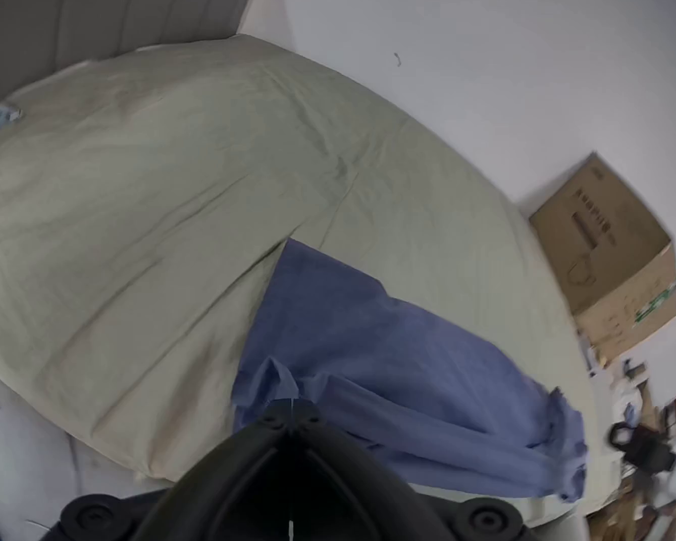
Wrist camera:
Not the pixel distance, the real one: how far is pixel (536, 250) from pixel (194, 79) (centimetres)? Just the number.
112.9
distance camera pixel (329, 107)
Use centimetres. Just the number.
56.7
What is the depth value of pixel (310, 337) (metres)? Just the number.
0.216
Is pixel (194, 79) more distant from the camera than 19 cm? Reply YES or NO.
YES.
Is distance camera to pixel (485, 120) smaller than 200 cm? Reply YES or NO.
YES.
